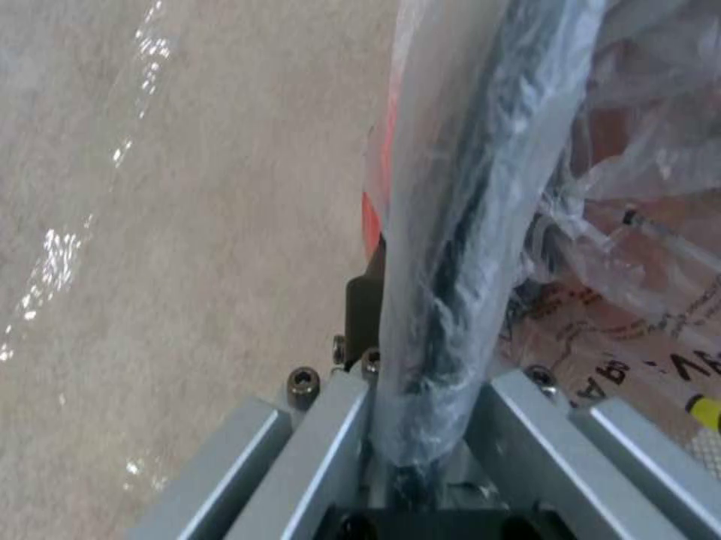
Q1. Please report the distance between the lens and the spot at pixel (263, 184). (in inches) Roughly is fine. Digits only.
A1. 17

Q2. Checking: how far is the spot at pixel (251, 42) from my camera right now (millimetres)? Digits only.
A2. 431

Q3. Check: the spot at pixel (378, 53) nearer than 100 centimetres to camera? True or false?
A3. True.

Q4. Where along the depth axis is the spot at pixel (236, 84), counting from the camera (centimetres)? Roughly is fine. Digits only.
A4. 43

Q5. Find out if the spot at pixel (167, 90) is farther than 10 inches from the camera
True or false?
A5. True.

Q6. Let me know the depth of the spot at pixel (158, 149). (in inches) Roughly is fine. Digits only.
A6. 17

